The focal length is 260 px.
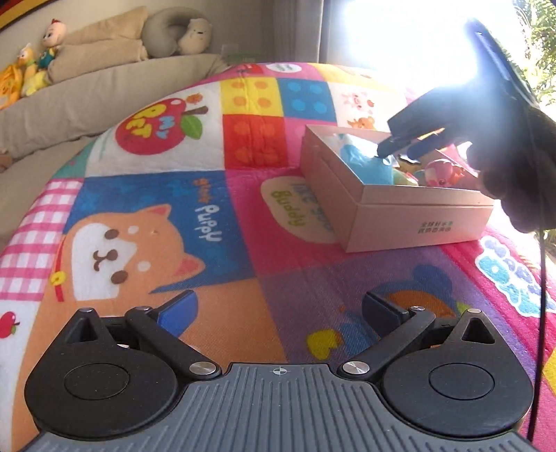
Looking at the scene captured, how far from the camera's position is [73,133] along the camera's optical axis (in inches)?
30.70

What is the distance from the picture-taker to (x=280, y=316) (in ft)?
0.582

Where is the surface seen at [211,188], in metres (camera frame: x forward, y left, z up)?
(0.319, 0.085, 0.052)

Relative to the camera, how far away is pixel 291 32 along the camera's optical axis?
0.689m

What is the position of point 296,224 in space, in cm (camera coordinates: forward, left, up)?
(26.9, -1.9, 0.5)

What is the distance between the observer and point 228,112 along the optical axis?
369mm

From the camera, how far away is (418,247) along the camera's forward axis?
0.248m

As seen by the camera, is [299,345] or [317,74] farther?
[317,74]

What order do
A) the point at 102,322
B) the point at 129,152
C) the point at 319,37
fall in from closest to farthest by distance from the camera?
the point at 102,322 → the point at 129,152 → the point at 319,37

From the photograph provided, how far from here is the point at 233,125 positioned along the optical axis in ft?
1.206

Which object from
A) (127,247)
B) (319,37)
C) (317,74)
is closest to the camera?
(127,247)

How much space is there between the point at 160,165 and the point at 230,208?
13.1 centimetres

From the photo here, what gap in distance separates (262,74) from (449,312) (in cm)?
47.0

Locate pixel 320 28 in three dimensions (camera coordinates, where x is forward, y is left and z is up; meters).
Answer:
(0.607, -0.128, 0.610)

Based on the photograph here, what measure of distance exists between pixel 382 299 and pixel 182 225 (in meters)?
0.207

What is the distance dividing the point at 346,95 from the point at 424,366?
49.8cm

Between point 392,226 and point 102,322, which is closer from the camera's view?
point 102,322

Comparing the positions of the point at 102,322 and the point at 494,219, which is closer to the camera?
the point at 102,322

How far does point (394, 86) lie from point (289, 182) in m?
0.402

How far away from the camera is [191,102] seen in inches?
14.25

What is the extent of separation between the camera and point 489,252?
9.57 inches

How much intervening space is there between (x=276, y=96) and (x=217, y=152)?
0.497ft

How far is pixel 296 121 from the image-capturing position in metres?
0.402
